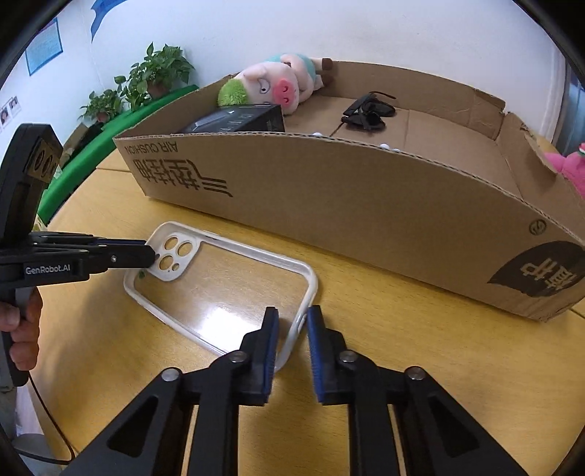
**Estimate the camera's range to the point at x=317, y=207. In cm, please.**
11.6 cm.

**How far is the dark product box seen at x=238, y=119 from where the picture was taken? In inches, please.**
Depth: 7.6 in.

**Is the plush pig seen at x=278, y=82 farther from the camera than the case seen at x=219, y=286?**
yes

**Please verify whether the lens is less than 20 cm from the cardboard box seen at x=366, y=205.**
yes

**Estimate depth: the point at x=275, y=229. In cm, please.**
About 15.7 cm from the camera.

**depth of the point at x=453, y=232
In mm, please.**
Close to 83 mm.

